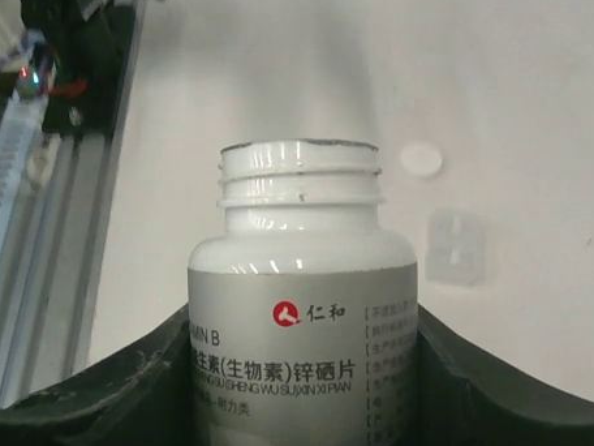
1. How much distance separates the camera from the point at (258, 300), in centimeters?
9.1 centimeters
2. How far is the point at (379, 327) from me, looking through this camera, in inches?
3.7 inches
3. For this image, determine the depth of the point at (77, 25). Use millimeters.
483 millimeters
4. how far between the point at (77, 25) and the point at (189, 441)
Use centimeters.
47.5 centimeters
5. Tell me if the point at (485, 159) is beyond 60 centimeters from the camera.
no
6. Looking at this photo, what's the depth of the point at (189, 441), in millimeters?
109 millimeters
